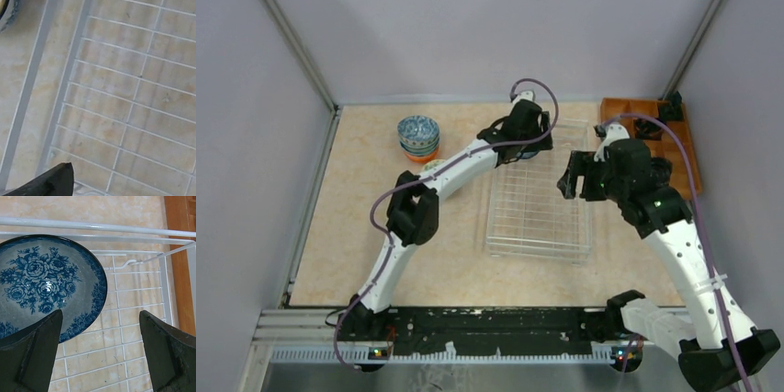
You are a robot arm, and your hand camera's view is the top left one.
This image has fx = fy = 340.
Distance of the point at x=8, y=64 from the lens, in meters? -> 0.513 m
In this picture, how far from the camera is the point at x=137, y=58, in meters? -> 0.418 m
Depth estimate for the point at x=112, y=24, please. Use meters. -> 0.439 m
